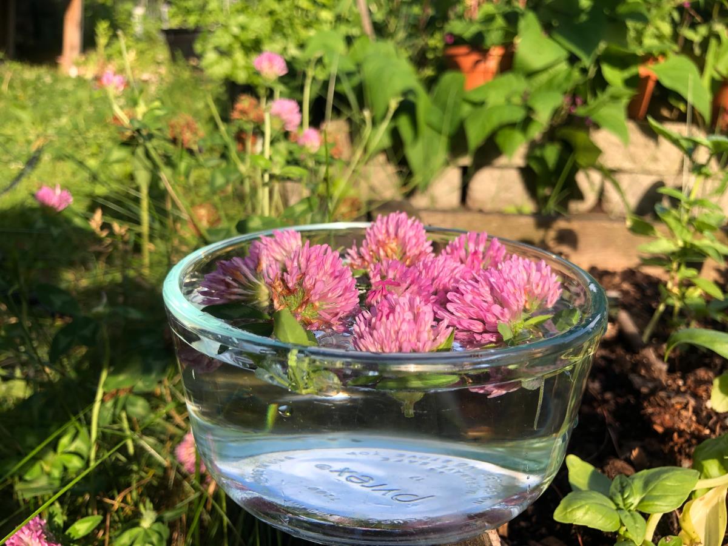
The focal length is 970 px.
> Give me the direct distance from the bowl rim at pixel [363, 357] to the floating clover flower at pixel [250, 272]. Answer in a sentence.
The real-world distance between the bowl rim at pixel [363, 357] and the floating clover flower at pixel [250, 272] is approximately 5.3 cm.
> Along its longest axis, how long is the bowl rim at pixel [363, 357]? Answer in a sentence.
The maximum extent of the bowl rim at pixel [363, 357] is roughly 11.2 cm.
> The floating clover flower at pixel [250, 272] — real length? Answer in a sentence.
The length of the floating clover flower at pixel [250, 272] is about 3.3 cm.
